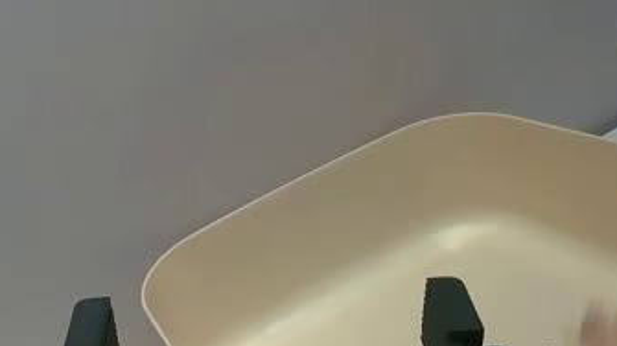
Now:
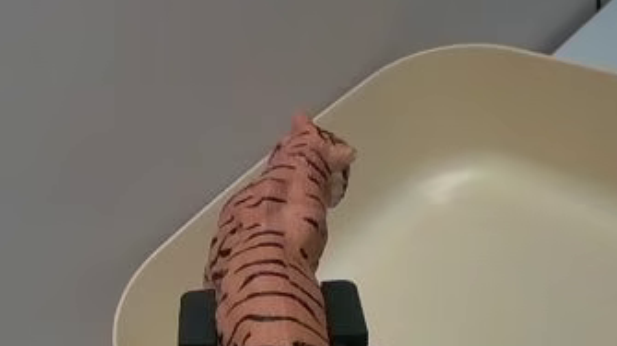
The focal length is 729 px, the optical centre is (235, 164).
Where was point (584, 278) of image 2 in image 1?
[558, 314]
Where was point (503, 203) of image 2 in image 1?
[505, 254]
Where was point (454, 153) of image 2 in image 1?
[468, 210]
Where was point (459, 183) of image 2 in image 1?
[471, 236]
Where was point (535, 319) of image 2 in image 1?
[506, 340]
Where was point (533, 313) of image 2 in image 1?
[505, 336]
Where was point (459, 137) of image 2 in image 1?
[472, 195]
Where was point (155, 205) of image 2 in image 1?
[194, 199]
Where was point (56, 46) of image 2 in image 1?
[129, 60]
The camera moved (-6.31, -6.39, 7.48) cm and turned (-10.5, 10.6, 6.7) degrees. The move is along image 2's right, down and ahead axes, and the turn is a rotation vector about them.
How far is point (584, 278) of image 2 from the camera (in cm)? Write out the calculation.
Match in image 1: (558, 314)
Lens distortion: small
Without the rotation = (558, 314) rotated by (10.5, -10.6, -6.7) degrees = (410, 145)
Shift in x = 410 − 584 = -174 px
Pixels from centre = 410 − 235 = 175 px
Depth = (focal length × move right − pixels from centre × move ahead) / shift = (729 × (-6.31) − 175 × 7.48) / (-174) = (-4599.99 − 1309) / (-174) = -5908.99 / (-174) = 34.0 cm
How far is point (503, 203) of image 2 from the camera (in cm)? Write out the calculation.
Match in image 1: (505, 254)
Lens distortion: small
Without the rotation = (505, 254) rotated by (10.5, -10.6, -6.7) degrees = (360, 96)
Shift in x = 360 − 503 = -143 px
Pixels from centre = 360 − 235 = 125 px
Depth = (focal length × move right − pixels from centre × move ahead) / shift = (729 × (-6.31) − 125 × 7.48) / (-143) = (-4599.99 − 935) / (-143) = -5534.99 / (-143) = 38.7 cm
